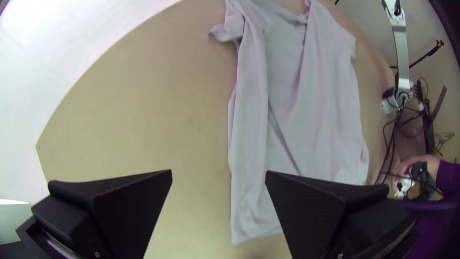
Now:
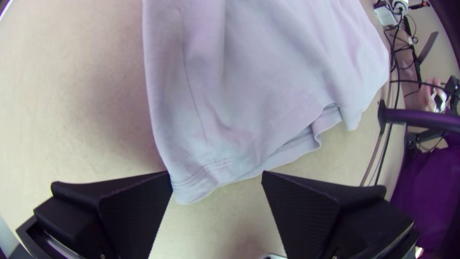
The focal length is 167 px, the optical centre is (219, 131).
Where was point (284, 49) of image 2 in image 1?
hidden
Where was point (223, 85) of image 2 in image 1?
[259, 200]
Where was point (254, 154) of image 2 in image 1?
[266, 225]
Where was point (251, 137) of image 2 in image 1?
[266, 219]
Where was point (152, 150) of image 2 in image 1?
[228, 220]
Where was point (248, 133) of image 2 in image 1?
[265, 217]
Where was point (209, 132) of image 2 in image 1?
[251, 216]
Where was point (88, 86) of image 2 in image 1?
[203, 192]
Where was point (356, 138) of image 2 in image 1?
hidden
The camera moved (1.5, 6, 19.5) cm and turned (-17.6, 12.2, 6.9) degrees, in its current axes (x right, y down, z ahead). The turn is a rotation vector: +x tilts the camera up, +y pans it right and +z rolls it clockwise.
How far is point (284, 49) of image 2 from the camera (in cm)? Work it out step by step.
In image 1: hidden, so can't triangulate
Depth ≈ 12.1 cm
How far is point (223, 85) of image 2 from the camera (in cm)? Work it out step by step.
In image 1: (259, 200)
Lens distortion: too large to triangulate
Depth ≈ 11.2 cm
